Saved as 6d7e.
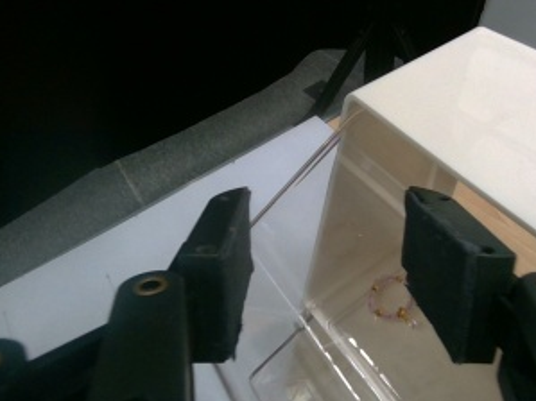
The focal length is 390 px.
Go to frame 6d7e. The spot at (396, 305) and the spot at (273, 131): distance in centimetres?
120.0 cm
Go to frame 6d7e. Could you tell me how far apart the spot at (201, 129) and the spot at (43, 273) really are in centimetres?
105.0 cm
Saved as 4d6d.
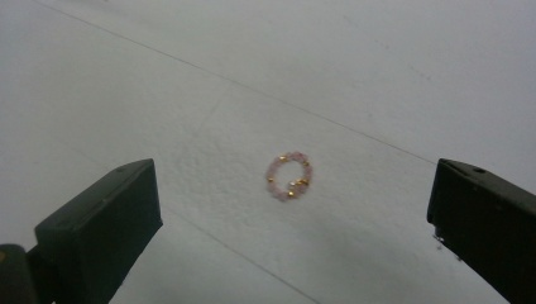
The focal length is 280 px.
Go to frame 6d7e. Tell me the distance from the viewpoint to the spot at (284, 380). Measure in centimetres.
24.1 cm
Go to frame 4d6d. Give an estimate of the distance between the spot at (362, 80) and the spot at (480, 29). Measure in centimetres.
9.2 cm
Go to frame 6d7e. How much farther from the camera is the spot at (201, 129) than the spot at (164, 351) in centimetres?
134.7 cm
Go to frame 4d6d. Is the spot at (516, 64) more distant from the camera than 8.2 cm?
yep
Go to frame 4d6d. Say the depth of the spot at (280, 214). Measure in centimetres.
15.0 cm
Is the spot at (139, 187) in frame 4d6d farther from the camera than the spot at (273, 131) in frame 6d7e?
nope
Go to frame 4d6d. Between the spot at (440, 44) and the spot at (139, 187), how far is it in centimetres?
20.7 cm
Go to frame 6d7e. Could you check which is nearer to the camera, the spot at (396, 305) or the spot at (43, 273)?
the spot at (396, 305)
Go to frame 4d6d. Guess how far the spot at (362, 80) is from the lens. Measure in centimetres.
18.1 cm
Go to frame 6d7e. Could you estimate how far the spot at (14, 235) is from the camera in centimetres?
121.8 cm
